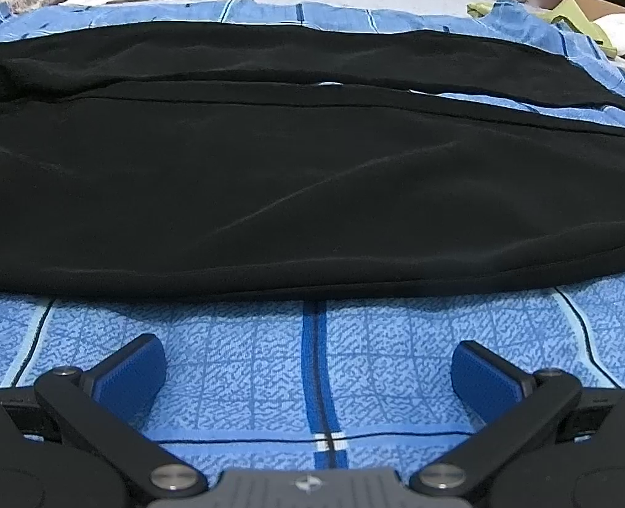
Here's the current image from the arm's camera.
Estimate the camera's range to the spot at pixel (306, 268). 172 millimeters
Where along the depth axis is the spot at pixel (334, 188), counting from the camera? 219 millimeters
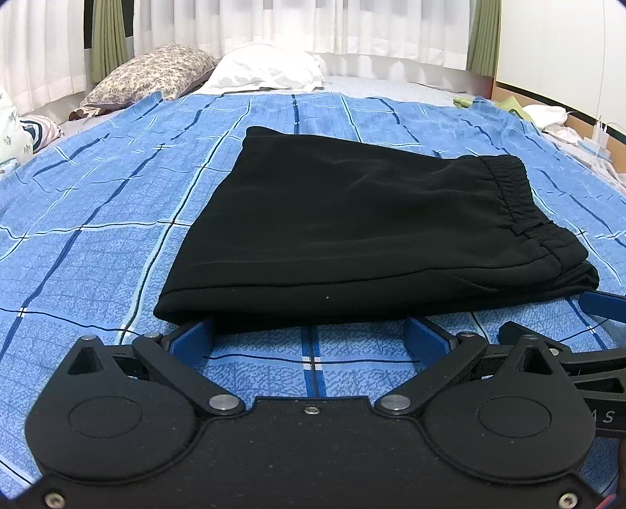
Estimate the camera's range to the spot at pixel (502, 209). 211 millimeters
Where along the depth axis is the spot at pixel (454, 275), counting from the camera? 139 millimeters
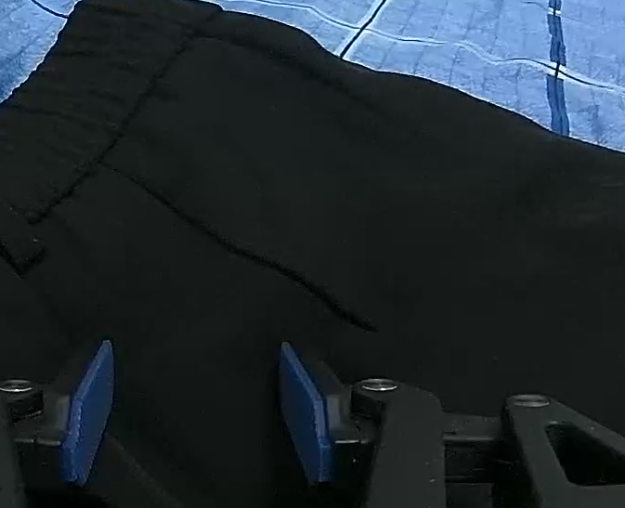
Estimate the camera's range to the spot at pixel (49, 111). 195 millimeters
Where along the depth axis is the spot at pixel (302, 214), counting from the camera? 186 millimeters
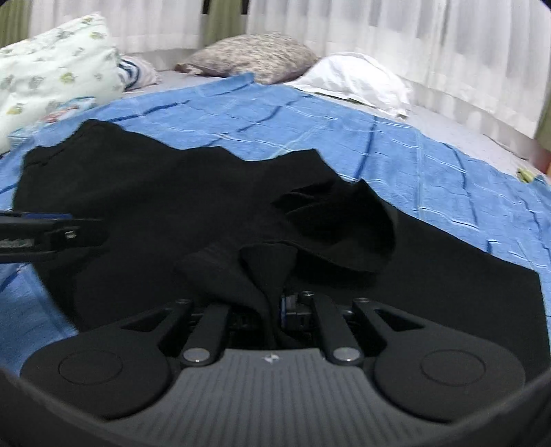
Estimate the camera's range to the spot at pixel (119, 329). 61 millimeters
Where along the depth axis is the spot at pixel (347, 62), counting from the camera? 845 millimeters
